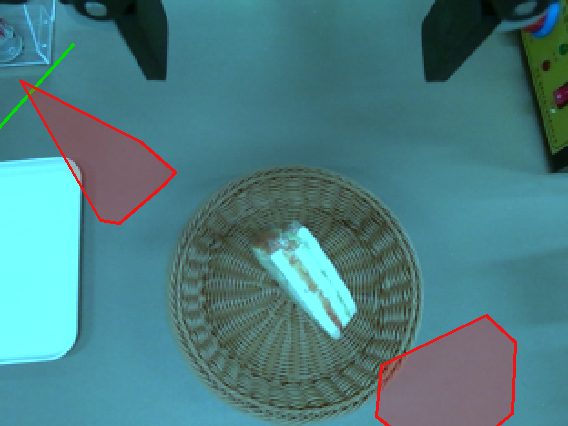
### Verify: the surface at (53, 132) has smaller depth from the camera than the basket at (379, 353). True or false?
False

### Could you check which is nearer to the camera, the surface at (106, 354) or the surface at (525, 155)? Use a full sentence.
Measured from the camera, the closer of the surface at (106, 354) and the surface at (525, 155) is the surface at (106, 354).

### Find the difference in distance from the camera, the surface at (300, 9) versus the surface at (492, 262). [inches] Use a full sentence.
Subtracting the depth of the surface at (492, 262) from that of the surface at (300, 9) gives 3.7 inches.

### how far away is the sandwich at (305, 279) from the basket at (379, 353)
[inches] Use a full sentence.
The distance separating the basket at (379, 353) and the sandwich at (305, 279) is roughly 5.4 inches.

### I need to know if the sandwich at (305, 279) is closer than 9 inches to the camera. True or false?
False

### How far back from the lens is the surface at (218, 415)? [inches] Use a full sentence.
The depth of the surface at (218, 415) is 20.1 inches.

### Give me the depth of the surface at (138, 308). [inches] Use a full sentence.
The surface at (138, 308) appears at a camera distance of 21.2 inches.

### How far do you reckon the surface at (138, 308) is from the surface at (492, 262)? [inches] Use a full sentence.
The real-world distance between the surface at (138, 308) and the surface at (492, 262) is approximately 17.9 inches.

